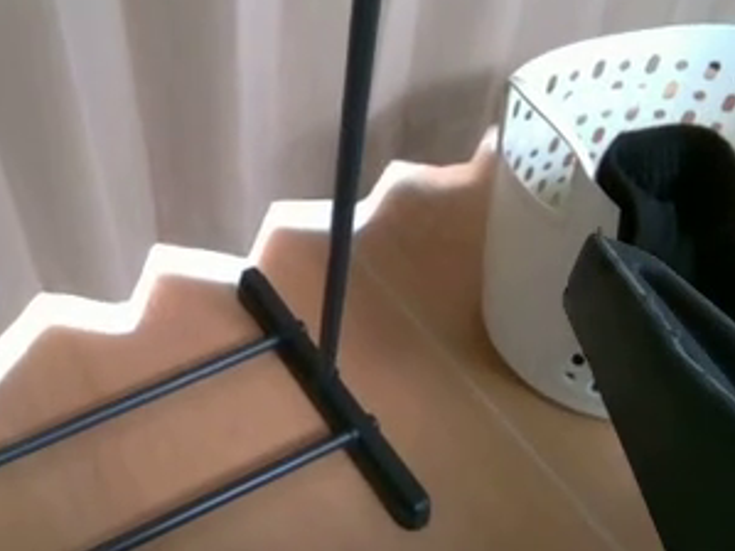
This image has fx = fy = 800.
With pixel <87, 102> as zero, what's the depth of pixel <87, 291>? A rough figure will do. 8 inches
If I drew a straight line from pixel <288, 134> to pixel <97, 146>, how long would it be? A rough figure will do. 12 inches
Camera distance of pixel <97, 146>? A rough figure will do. 34 inches
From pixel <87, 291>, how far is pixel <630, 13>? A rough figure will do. 36 inches
